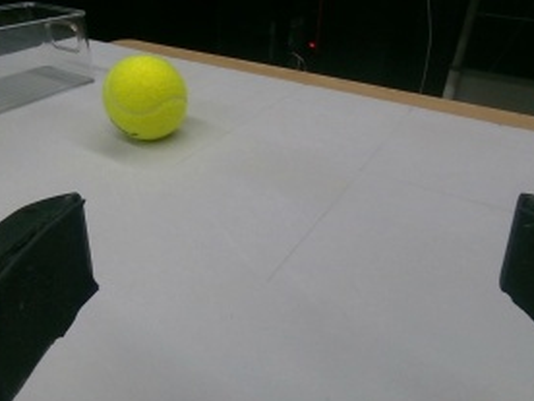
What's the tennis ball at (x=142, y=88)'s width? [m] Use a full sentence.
The breadth of the tennis ball at (x=142, y=88) is about 0.063 metres.
